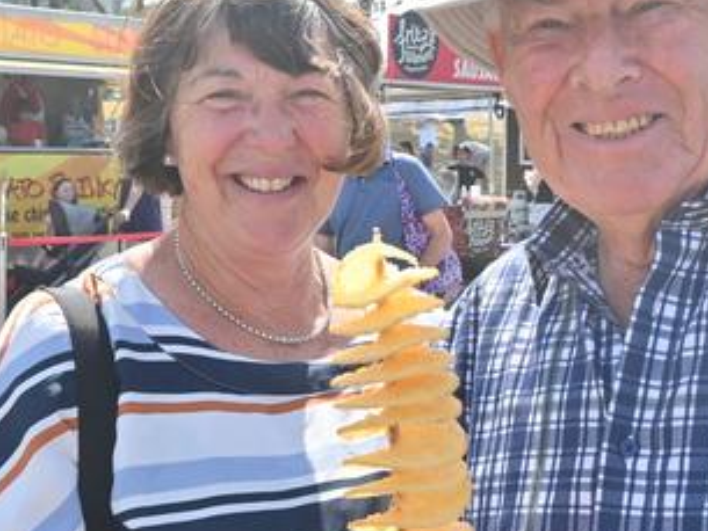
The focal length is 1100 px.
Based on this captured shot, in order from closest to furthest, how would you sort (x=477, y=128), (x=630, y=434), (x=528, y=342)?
(x=630, y=434) → (x=528, y=342) → (x=477, y=128)

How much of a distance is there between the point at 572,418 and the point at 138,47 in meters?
0.91

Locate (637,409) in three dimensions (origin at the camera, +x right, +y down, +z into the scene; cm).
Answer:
(36, 19, 140)

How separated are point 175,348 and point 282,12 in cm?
54

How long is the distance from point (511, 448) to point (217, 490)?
42 centimetres

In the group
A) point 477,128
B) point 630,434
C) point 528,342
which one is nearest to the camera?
point 630,434

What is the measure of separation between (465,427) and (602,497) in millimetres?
348

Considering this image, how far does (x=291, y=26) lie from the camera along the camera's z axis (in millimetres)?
1735

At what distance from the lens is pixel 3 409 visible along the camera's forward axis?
1.54m

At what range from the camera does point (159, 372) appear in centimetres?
164

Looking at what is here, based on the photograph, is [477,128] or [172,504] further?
[477,128]

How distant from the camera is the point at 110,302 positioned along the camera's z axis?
169cm

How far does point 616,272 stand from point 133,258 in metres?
0.78

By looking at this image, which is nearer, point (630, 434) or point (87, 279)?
point (630, 434)

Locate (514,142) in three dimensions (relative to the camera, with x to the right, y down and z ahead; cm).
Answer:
(224, -172, 1524)

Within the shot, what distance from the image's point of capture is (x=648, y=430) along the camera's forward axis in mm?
1372

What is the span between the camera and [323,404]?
1740mm

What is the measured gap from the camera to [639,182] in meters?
1.47

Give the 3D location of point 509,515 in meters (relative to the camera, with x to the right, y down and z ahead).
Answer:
(0.22, 0.35, 1.54)

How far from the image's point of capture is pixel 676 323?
4.63 feet

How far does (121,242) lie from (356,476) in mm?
9308

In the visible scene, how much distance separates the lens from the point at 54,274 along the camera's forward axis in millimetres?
10916
